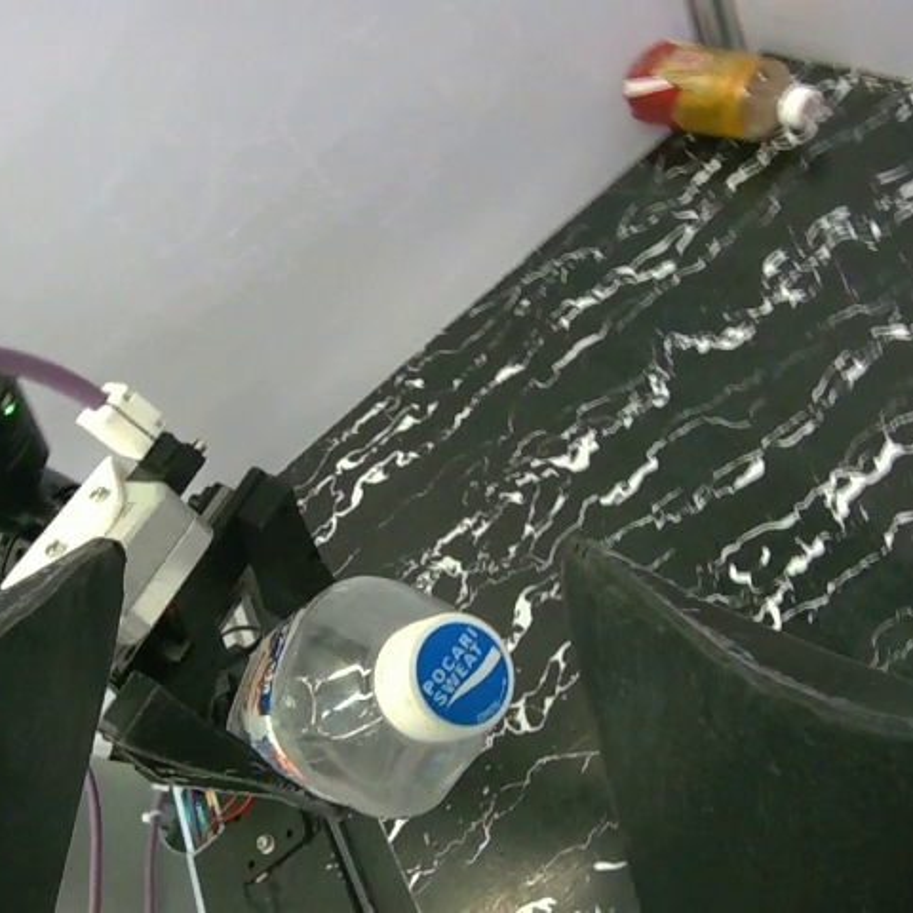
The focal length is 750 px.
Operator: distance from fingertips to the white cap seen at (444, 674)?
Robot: Around 1.9 in
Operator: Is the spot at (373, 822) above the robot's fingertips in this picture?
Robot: No
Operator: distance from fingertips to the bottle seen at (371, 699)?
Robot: Around 2.5 in
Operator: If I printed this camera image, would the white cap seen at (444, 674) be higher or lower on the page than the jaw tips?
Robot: Lower
